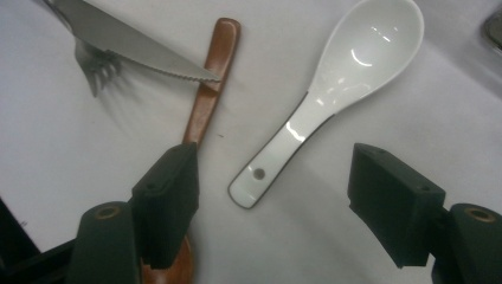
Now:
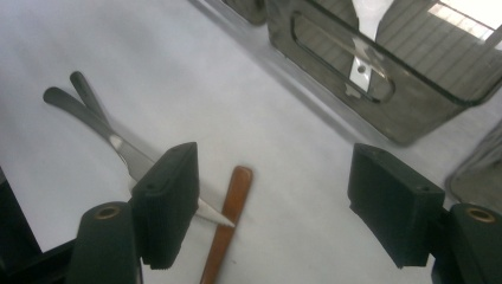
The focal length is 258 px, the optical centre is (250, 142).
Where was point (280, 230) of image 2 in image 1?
[277, 95]
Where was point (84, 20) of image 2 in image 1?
out of view
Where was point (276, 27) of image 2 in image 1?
out of view
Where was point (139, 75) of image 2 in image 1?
out of view
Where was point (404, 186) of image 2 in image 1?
on the gripper
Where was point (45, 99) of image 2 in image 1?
out of view
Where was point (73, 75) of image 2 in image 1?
out of view
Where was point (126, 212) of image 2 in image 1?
on the gripper
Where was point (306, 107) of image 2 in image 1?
out of view
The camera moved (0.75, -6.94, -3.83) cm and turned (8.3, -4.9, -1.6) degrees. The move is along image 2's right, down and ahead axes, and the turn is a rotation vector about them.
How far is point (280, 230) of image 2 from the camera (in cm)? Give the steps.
Same point in image 1: (277, 95)
Lens distortion: small
With the camera's turn undone = (277, 95) rotated by (-8.3, 4.9, 1.6) degrees = (300, 134)
Parallax in y = 134 - 230 = -96 px
Pixels from centre = 134 - 142 = -8 px
Depth = (focal length · move down - pixels from centre · move ahead) / parallax = (258 · (-6.94) - (-8) · (-3.83)) / (-96) = (-1790.52 - 30.64) / (-96) = -1821.16 / (-96) = 19.0 cm
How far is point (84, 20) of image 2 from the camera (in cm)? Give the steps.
Same point in image 1: out of view, so can't triangulate
Estimated depth ≈ 28.0 cm
